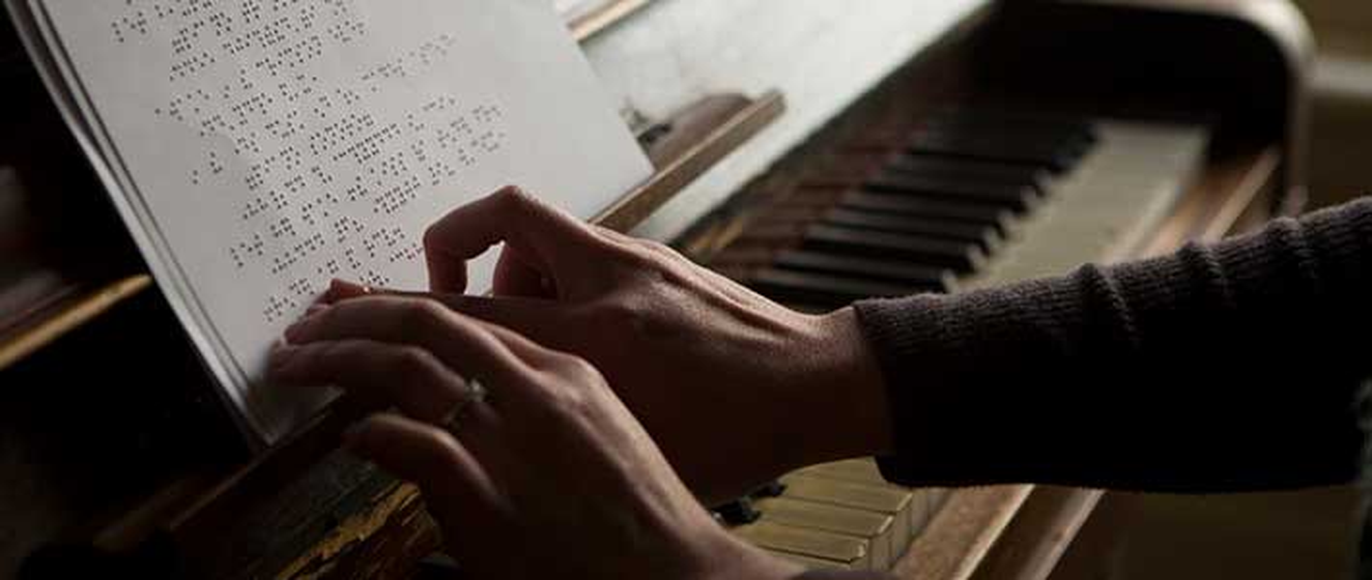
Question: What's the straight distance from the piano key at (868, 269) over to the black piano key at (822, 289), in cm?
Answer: 3.3 centimetres.

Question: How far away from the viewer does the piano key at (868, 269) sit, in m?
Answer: 1.499 metres.

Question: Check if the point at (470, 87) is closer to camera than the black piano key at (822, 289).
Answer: Yes.

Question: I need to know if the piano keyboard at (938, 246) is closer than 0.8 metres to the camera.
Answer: No.

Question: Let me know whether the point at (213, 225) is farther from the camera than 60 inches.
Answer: No.

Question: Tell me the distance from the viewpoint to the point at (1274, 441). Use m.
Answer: 1.240 metres.

